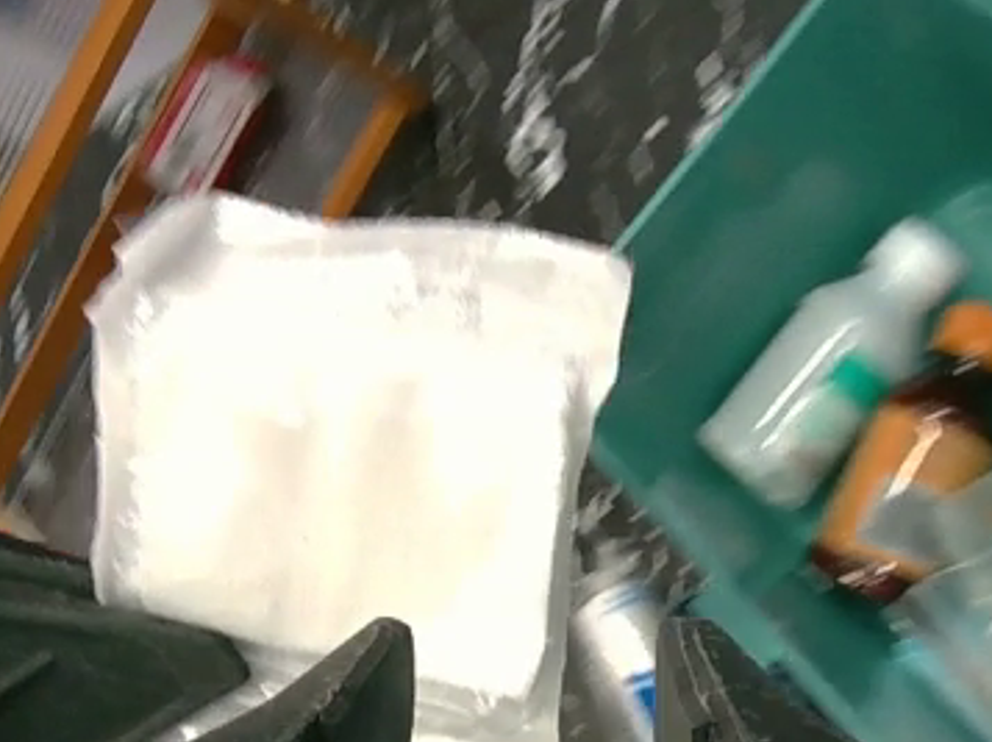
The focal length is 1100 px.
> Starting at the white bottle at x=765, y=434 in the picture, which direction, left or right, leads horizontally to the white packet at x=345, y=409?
left
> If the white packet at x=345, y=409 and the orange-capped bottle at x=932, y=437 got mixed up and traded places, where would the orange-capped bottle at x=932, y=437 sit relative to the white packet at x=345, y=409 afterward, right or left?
left
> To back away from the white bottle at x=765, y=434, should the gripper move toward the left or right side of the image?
left
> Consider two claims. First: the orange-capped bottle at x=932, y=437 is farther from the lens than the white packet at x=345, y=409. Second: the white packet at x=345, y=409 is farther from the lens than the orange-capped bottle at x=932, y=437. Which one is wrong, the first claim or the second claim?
the second claim
